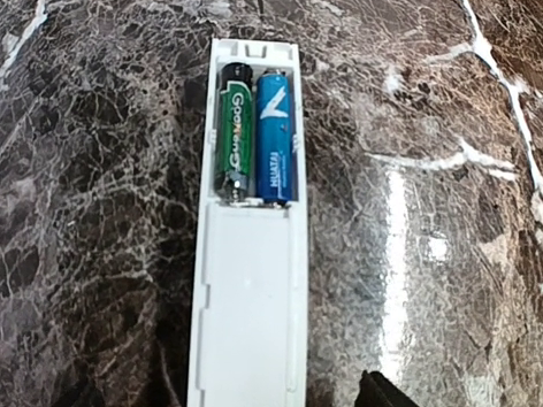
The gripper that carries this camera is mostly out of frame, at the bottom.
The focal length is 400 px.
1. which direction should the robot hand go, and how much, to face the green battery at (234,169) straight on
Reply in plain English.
0.0 cm to the right and 4.8 cm up in the end effector's frame.
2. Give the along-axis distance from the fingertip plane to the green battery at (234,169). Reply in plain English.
Approx. 3.8 cm.
